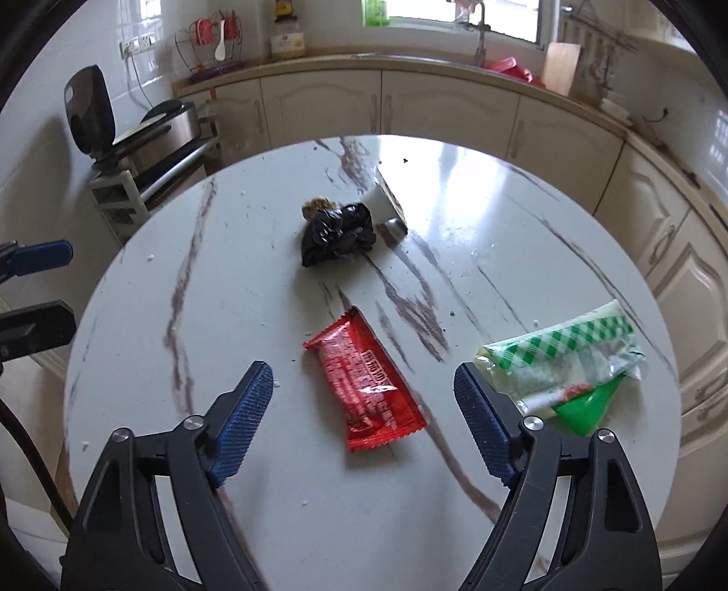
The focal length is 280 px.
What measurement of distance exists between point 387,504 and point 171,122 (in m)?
0.918

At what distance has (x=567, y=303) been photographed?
16.9 centimetres

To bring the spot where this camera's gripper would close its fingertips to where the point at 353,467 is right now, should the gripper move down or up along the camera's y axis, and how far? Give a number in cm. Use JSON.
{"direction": "down", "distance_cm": 4.5}

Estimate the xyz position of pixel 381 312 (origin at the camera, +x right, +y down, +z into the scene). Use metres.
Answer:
(0.013, 0.011, 0.169)

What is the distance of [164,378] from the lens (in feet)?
0.456

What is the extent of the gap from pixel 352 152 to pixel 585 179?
35.36 inches

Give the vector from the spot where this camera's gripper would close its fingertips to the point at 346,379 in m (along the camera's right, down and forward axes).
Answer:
(-0.007, 0.005, 0.004)

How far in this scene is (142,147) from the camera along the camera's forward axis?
0.510 metres

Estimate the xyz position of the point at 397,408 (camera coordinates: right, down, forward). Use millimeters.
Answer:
(18, 54, 123)

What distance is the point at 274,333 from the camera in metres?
0.161

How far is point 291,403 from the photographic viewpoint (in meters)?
0.134

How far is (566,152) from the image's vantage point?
64.3 cm

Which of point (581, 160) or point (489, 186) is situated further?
point (581, 160)

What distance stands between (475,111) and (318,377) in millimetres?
868

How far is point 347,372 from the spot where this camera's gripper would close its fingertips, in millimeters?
10

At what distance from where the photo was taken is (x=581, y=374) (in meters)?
0.122

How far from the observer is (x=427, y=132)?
760mm

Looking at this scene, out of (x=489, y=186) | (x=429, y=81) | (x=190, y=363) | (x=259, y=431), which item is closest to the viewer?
(x=259, y=431)

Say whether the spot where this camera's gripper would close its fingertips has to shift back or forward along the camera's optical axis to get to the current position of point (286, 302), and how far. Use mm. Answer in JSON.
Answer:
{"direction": "forward", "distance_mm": 46}

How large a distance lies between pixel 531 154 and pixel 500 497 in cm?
94.9

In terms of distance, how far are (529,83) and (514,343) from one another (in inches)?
35.33

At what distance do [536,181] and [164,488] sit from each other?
1.488 feet

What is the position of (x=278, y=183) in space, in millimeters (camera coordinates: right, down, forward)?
(-86, -116, 272)

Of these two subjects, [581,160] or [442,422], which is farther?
[581,160]

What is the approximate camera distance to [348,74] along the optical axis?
2.167 feet

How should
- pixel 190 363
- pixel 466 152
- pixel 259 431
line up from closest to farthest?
pixel 259 431, pixel 190 363, pixel 466 152

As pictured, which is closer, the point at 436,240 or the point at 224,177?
the point at 436,240
